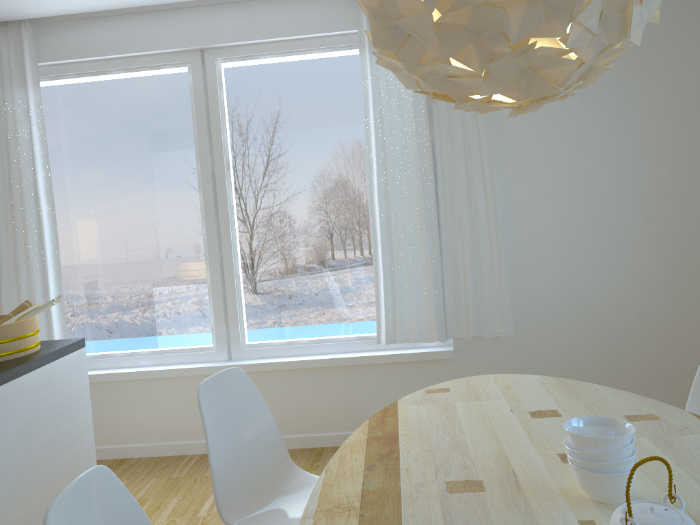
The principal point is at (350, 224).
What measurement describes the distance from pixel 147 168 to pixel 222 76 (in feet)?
2.42

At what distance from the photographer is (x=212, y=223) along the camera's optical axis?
3.72 m

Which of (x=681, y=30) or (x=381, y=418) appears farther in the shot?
(x=681, y=30)

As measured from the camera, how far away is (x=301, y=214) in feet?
12.2

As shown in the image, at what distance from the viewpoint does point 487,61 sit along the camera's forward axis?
3.60 ft

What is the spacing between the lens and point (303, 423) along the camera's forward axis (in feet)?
12.0

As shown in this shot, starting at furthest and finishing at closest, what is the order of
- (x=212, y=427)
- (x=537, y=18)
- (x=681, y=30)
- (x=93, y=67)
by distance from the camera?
(x=93, y=67) > (x=681, y=30) > (x=212, y=427) > (x=537, y=18)

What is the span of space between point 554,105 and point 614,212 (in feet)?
2.34

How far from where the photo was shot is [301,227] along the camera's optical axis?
371 centimetres

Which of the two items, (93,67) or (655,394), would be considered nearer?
(655,394)

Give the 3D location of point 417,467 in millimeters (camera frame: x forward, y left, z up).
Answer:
(1590, -177, -638)

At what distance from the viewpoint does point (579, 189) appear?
3505 mm

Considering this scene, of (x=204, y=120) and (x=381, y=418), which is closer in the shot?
(x=381, y=418)

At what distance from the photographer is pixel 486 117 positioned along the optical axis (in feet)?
11.4

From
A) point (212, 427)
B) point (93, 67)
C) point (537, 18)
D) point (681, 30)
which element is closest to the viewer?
point (537, 18)

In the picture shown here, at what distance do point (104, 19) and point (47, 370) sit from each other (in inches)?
88.5

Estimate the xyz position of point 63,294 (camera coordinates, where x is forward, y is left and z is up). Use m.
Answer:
(3.83, 1.81, -0.45)

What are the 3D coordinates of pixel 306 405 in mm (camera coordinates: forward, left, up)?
(3652, 262, -1095)

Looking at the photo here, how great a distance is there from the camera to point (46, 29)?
369cm

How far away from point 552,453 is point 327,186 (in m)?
2.35

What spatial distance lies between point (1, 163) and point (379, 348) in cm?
254

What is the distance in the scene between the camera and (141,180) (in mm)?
3772

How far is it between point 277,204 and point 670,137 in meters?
2.33
